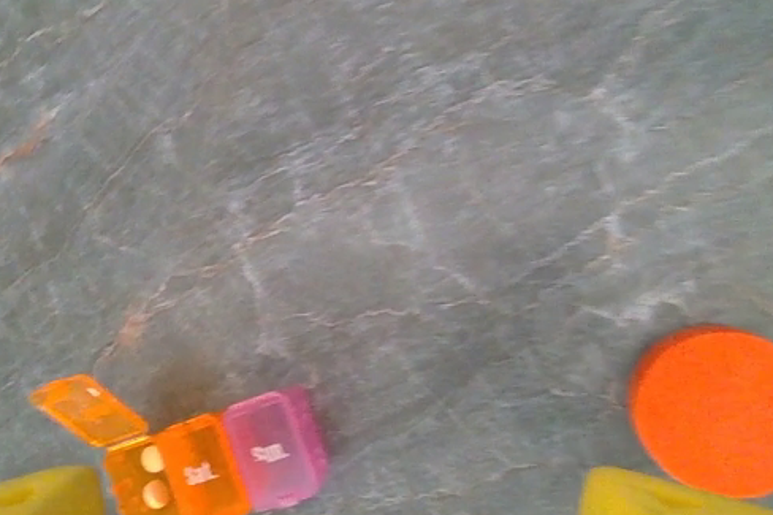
Q1. To nudge the orange lid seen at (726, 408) with the gripper, which way should the gripper head, left or right, from the camera's view?
A1. right

Q2. The orange lid lands on which side, left or right, if the image is flipped side-to-side?
A2. left

